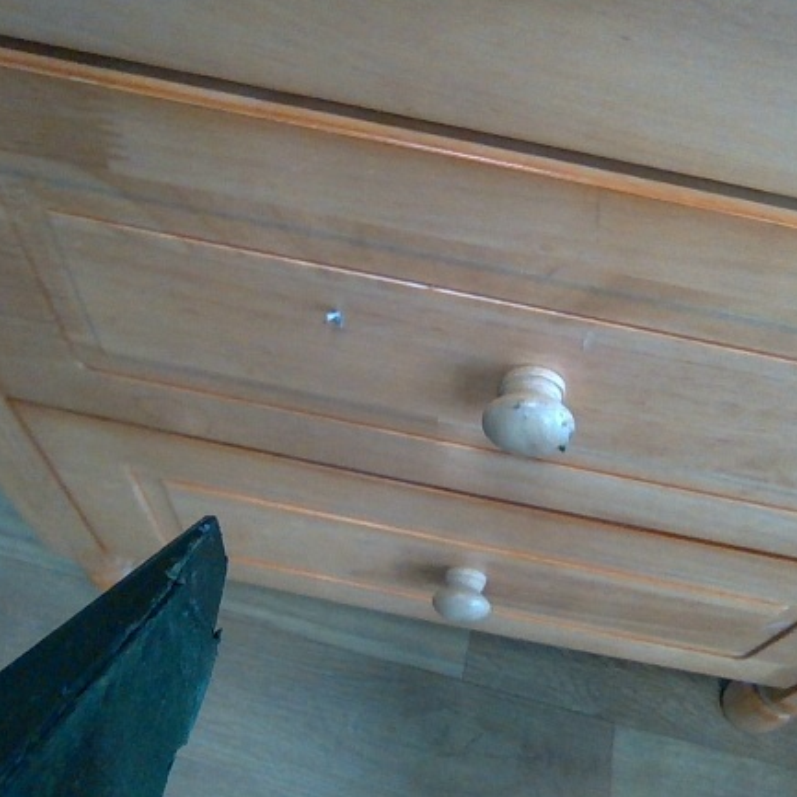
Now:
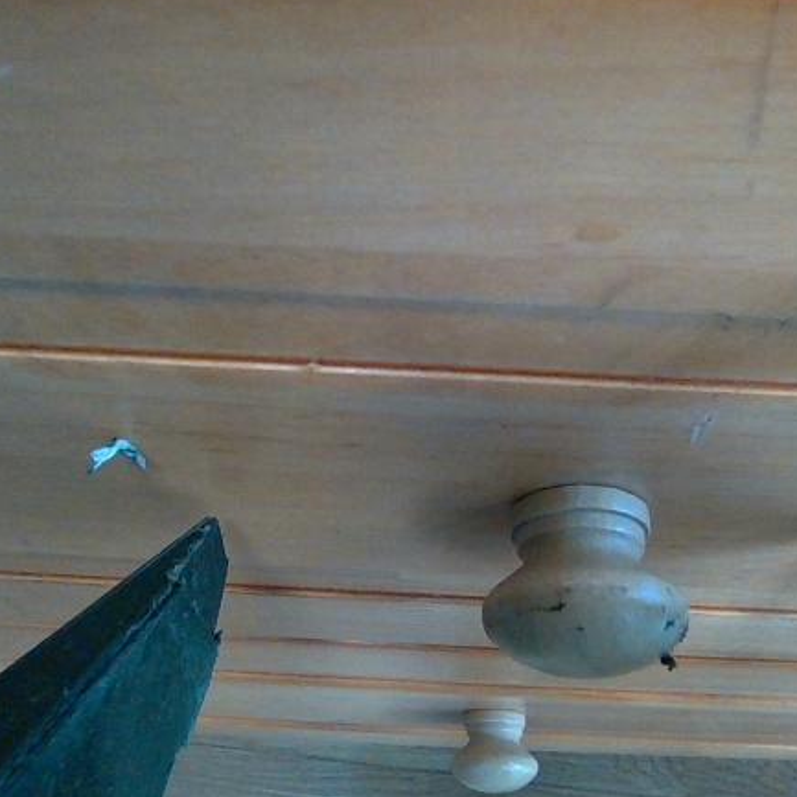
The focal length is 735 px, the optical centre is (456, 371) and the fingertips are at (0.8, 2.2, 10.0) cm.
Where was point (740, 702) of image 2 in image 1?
[625, 575]
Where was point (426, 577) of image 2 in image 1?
[451, 422]
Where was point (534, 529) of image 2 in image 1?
[510, 382]
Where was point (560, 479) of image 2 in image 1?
[526, 361]
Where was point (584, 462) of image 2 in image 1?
[537, 353]
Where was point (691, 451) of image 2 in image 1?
[583, 353]
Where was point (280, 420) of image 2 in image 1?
[410, 311]
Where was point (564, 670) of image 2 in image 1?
[513, 444]
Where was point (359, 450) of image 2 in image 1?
[439, 332]
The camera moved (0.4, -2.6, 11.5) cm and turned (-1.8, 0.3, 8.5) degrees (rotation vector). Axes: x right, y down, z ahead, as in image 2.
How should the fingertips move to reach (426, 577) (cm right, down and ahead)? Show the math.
Match in image 1: (451, 422)
Lens distortion: small
Corrected for the turn = (451, 422) rotated by (1.8, -0.3, -8.5) degrees = (453, 399)
Parallax in y = 399 - 577 = -178 px
Pixels from centre = 399 - 371 = 28 px
Depth = (focal length * move down - pixels from centre * move ahead) / parallax = (735 * (-2.6) - 28 * 11.5) / (-178) = (-1911 - 322) / (-178) = -2233 / (-178) = 12.5 cm
Right of the camera = (x - centre x) * depth / focal length = (426 - 456) * 12.5 / 735 = -0.5 cm
Down from the camera = (y - centre y) * depth / focal length = (577 - 371) * 12.5 / 735 = 3.5 cm
From the fingertips = (right, down, depth) - fingertips = (-0.5, 3.5, 12.5) - (0.8, 2.2, 10.0) = (-1.3, 1.3, 2.5) cm
Is that point where the fingertips would close? no
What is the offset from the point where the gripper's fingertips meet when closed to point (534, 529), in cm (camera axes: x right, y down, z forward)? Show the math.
Match in image 1: (510, 382)
Lens distortion: small
Corrected for the turn = (510, 382) rotated by (1.8, -0.3, -8.5) degrees = (505, 351)
Parallax in y = 351 - 529 = -178 px
Pixels from centre = 351 - 371 = -20 px
Depth = (focal length * move down - pixels from centre * move ahead) / parallax = (735 * (-2.6) - (-20) * 11.5) / (-178) = (-1911 - (-230)) / (-178) = -1681 / (-178) = 9.4 cm
Right of the camera = (x - centre x) * depth / focal length = (534 - 456) * 9.4 / 735 = 1.0 cm
Down from the camera = (y - centre y) * depth / focal length = (529 - 371) * 9.4 / 735 = 2.0 cm
From the fingertips = (right, down, depth) - fingertips = (1.0, 2.0, 9.4) - (0.8, 2.2, 10.0) = (0.2, -0.2, -0.6) cm
Is that point where the fingertips would close? yes
